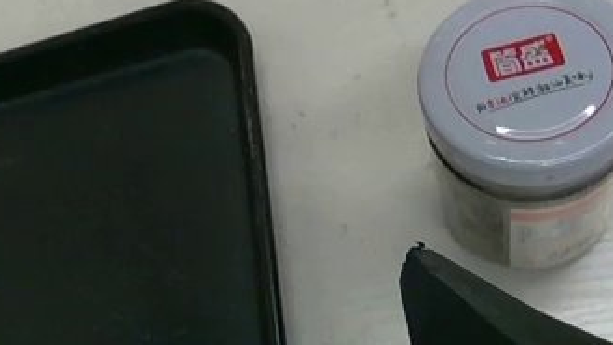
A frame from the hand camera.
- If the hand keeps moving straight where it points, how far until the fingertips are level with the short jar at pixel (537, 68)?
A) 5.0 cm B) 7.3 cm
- B
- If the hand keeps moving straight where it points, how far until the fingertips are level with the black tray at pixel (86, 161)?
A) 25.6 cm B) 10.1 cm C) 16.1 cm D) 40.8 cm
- C
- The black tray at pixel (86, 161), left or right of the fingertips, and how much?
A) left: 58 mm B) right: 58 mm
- A
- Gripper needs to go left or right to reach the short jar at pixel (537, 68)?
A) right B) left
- A
